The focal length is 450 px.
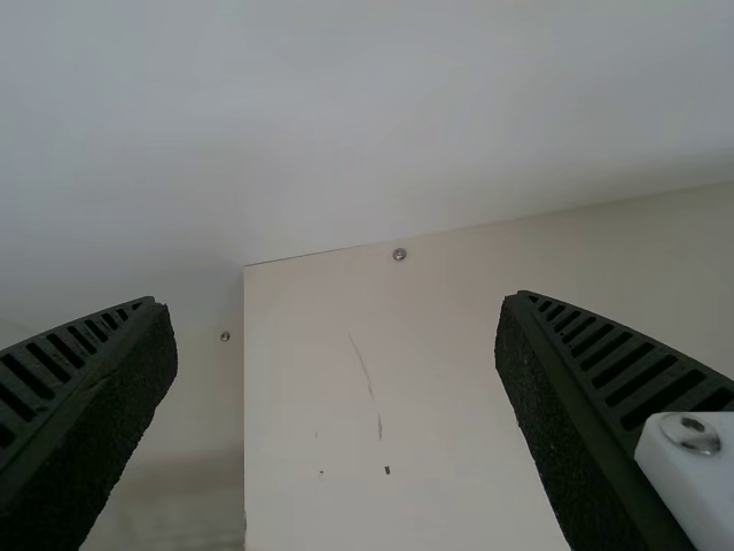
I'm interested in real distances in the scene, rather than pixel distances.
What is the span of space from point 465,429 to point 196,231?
0.987 ft

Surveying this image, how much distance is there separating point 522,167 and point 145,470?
55.5cm

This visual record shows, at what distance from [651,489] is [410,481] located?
350 mm

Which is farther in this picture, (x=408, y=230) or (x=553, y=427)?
(x=408, y=230)

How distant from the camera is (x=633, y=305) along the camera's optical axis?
0.42m

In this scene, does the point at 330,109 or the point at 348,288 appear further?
the point at 348,288

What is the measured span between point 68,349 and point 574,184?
43.1 cm

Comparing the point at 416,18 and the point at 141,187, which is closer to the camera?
the point at 416,18

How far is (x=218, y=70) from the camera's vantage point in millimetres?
273

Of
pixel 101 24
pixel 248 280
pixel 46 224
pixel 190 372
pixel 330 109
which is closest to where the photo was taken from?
pixel 101 24

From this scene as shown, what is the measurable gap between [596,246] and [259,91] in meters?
0.35

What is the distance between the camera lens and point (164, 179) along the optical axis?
35.0cm

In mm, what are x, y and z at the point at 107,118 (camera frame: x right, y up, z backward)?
(-172, 99, -293)

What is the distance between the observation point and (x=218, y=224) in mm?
409

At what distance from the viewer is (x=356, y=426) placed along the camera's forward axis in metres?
0.40

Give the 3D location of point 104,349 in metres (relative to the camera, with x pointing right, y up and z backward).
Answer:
(-0.053, -0.017, -0.091)

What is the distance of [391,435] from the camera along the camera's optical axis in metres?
0.40

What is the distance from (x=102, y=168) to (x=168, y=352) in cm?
28.2

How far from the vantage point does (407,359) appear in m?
0.42

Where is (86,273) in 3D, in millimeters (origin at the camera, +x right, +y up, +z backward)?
(-291, -6, -460)

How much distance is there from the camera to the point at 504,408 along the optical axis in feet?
1.29

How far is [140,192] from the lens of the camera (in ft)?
1.18

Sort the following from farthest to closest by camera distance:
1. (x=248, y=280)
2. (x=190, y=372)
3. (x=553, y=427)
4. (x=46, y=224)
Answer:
1. (x=190, y=372)
2. (x=248, y=280)
3. (x=46, y=224)
4. (x=553, y=427)
